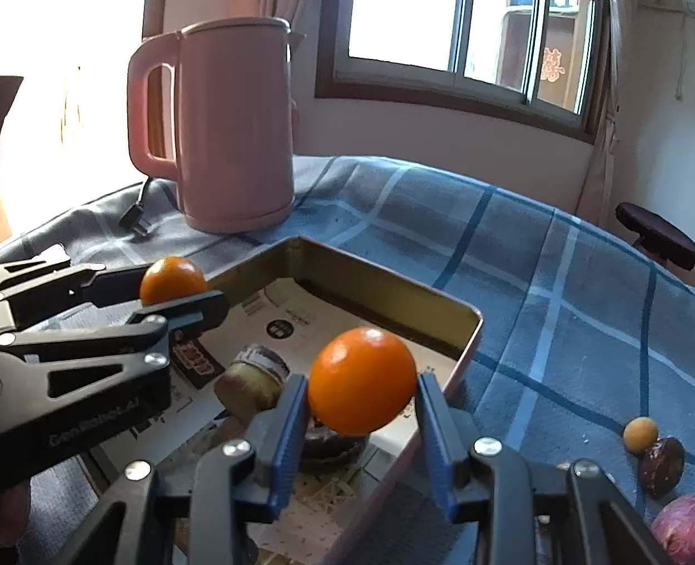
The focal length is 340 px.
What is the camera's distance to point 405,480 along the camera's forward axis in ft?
0.48

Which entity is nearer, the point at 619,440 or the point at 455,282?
the point at 619,440

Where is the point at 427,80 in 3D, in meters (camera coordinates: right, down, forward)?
(0.315, -0.823, 1.175)

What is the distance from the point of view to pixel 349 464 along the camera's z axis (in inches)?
5.92

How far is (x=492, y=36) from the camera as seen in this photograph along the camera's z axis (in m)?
1.19

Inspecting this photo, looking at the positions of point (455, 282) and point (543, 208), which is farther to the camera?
point (543, 208)

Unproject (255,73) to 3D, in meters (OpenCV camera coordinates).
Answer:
(-0.091, -0.205, 0.279)

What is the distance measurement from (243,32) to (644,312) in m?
0.47

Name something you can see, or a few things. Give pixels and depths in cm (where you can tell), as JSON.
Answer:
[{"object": "dark fruit", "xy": [328, 445], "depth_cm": 13.1}, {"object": "small yellow fruit", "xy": [640, 434]}, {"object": "greenish purple-topped fruit", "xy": [253, 378], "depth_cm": 15.5}]

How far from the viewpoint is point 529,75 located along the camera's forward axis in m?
1.35

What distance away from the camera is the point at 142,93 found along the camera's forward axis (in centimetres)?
27.1

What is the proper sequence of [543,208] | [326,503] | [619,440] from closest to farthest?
[326,503], [619,440], [543,208]

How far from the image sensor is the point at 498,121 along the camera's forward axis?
133.8cm

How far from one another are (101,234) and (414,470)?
15.54 inches

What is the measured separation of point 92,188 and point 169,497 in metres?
1.22

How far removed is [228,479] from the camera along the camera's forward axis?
0.210 feet

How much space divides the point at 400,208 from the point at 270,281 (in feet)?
0.59

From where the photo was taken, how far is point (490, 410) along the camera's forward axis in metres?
0.18
